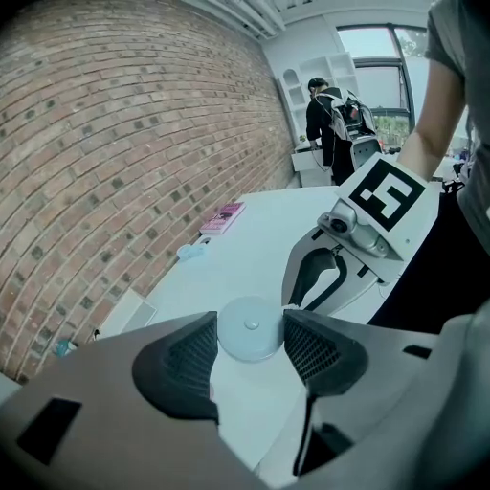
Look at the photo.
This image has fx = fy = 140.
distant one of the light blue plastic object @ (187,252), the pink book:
pink book
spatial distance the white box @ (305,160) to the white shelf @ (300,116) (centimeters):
96.6
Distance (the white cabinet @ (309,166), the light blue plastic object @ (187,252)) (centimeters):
175.4
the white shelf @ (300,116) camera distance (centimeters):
174.9
